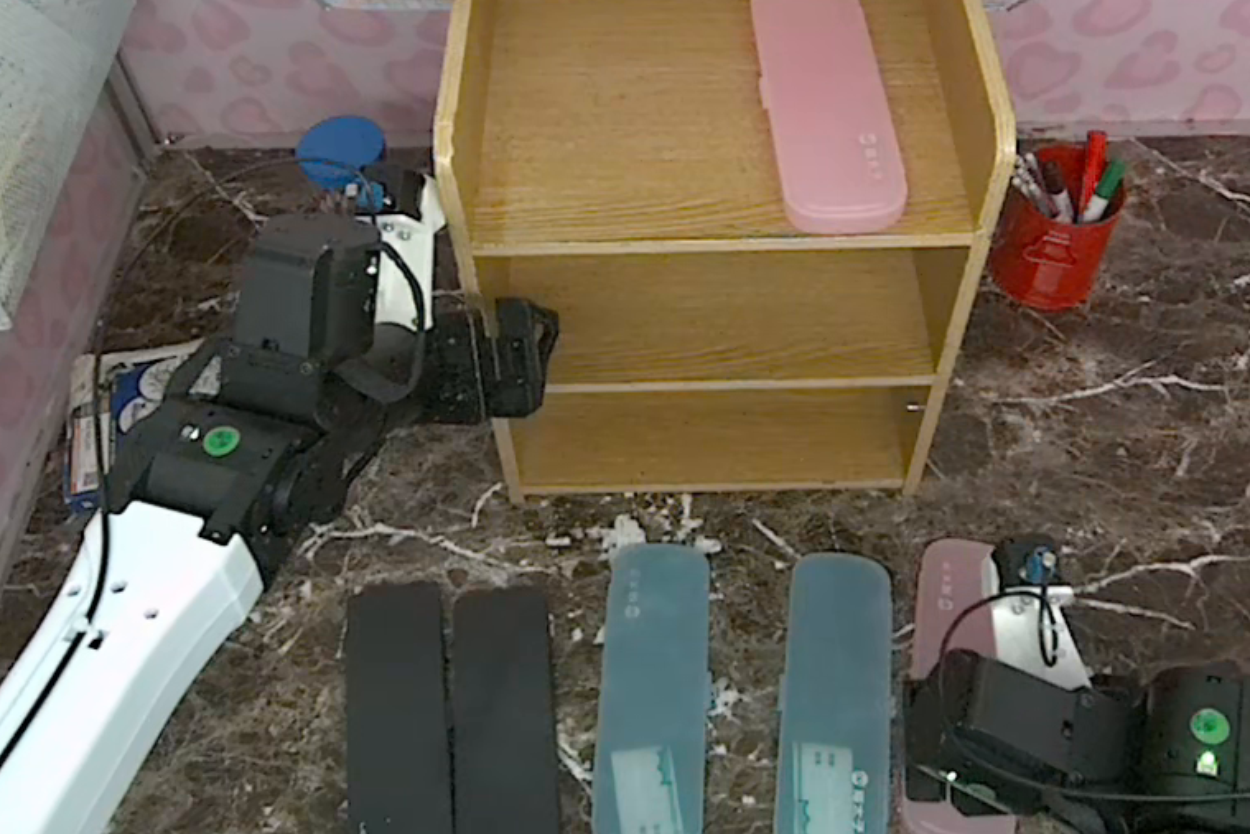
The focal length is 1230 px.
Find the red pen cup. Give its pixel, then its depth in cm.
(1048, 248), 105.8 cm
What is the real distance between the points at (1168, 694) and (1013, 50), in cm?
77.1
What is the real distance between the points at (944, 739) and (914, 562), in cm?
37.2
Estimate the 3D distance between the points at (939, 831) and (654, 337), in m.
0.376
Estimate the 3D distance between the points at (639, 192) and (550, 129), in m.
0.080
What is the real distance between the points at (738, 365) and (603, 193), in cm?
17.7
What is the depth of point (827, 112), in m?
0.780
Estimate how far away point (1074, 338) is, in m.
1.085
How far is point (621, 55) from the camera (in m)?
0.838
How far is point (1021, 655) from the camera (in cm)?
69.1
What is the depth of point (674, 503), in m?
0.981
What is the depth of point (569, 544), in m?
0.958
